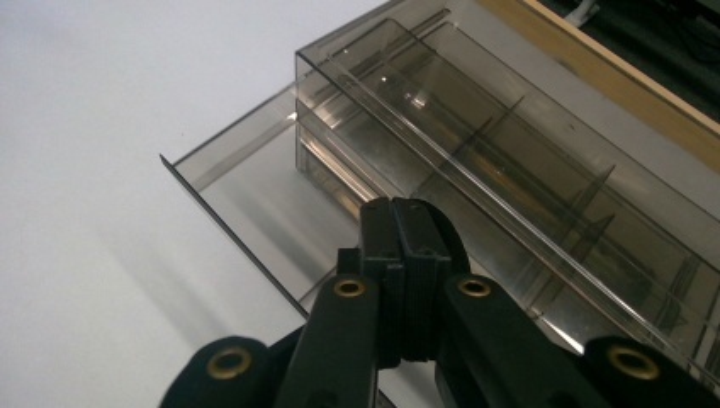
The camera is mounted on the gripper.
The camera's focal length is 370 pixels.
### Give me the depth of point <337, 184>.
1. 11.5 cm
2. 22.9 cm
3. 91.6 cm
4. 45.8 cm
2. 22.9 cm

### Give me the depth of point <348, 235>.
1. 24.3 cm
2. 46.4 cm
1. 24.3 cm

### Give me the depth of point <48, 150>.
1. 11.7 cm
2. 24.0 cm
2. 24.0 cm

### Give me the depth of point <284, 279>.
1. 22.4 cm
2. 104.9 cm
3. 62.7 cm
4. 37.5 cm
1. 22.4 cm

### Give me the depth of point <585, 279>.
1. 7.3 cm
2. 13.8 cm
2. 13.8 cm

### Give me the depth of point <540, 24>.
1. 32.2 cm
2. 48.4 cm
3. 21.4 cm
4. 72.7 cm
3. 21.4 cm

